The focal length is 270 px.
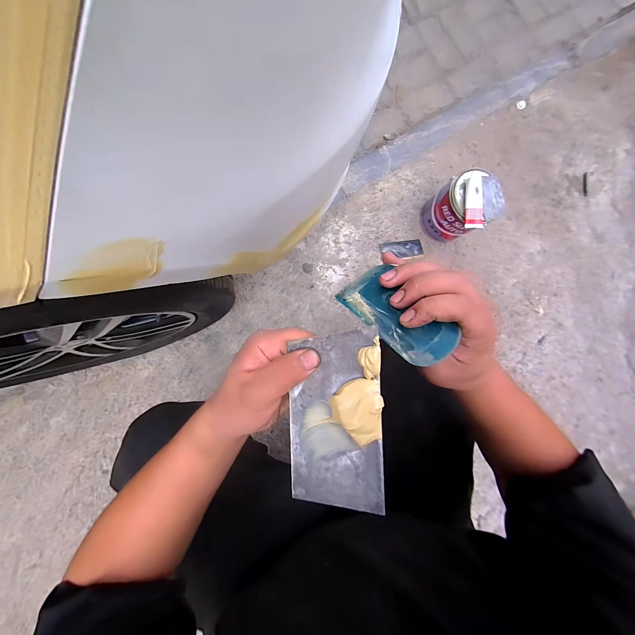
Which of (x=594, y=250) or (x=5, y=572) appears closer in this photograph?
(x=5, y=572)

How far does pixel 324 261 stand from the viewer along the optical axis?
0.845 m

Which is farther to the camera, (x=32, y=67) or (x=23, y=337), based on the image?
(x=23, y=337)

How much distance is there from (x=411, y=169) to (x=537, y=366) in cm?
77.9

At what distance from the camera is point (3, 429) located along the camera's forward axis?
2.349 ft

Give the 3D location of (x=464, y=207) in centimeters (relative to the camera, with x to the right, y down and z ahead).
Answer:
(39.9, -29.8, 73.7)

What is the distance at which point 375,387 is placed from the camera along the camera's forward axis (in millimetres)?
205

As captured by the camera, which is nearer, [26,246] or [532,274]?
[26,246]

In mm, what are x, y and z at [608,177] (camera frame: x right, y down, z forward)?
(1085, -523, 1014)

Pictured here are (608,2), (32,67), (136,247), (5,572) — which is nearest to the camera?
(32,67)

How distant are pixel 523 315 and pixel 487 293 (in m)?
0.168

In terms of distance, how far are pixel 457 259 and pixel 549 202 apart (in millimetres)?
422

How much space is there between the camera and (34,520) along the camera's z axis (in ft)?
2.334

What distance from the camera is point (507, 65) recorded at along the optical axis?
978 millimetres

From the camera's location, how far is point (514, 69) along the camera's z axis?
974 millimetres

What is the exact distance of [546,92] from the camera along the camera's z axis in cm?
97.4

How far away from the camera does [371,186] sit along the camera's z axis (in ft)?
2.856

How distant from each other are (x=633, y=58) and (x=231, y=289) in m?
1.734

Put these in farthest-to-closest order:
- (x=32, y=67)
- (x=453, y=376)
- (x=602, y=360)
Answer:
(x=602, y=360), (x=453, y=376), (x=32, y=67)

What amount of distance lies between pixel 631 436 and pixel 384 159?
1.314 metres

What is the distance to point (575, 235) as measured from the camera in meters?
0.949

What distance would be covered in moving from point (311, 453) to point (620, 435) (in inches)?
53.03

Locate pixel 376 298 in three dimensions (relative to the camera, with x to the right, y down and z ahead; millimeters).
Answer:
(51, -16, 234)
